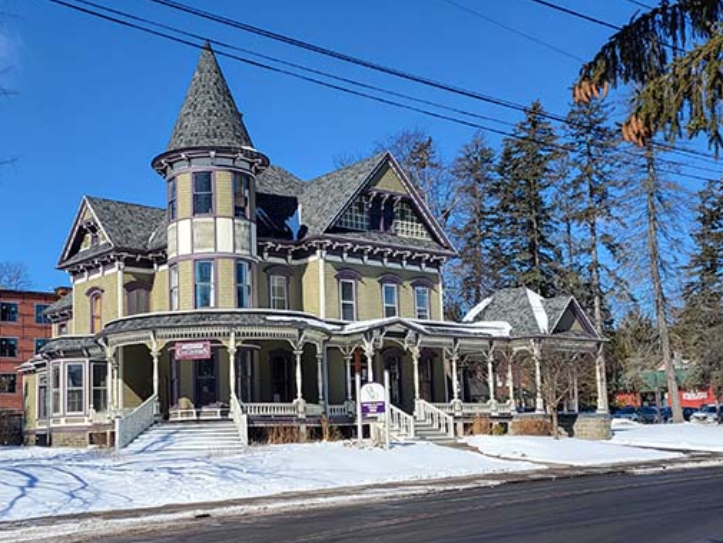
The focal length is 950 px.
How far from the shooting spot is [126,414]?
33859 mm

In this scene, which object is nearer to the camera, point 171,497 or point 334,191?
point 171,497

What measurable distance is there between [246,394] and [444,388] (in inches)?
412

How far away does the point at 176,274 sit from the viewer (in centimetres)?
3689

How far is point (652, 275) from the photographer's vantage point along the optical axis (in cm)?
5356

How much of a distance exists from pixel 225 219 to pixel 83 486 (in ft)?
52.9

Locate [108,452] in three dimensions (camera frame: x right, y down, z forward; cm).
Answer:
(-827, 589, 3059)

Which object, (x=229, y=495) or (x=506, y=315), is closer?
(x=229, y=495)

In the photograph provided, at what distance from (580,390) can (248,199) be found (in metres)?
31.7

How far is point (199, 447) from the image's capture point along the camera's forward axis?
31.3 metres

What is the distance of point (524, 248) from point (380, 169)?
2830 cm

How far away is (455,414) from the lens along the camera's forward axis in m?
38.9

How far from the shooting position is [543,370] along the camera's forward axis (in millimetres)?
43610

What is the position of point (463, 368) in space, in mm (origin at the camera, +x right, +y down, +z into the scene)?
(4838, 4649, 45548)

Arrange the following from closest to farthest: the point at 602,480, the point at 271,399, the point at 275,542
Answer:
the point at 275,542
the point at 602,480
the point at 271,399

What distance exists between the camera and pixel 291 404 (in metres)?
35.3

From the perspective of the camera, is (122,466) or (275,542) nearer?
(275,542)

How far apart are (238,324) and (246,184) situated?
643 centimetres

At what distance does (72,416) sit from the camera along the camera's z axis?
38923mm

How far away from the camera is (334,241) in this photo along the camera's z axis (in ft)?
128

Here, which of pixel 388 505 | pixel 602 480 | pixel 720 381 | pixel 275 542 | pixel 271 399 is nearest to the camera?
pixel 275 542

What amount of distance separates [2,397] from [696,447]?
53277 mm

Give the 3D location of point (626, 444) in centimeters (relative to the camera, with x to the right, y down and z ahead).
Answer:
(1095, 718, 3984)
